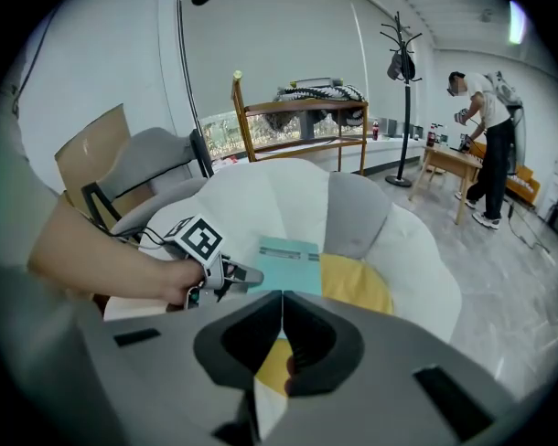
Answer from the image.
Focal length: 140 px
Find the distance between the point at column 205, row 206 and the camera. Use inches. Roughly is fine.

15 inches

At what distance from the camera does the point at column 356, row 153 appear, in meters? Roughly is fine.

1.20 meters

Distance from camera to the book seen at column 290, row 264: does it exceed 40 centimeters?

no

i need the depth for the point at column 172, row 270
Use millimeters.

178 millimeters

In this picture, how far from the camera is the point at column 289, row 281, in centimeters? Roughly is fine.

31 centimeters

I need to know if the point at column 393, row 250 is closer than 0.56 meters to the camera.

yes

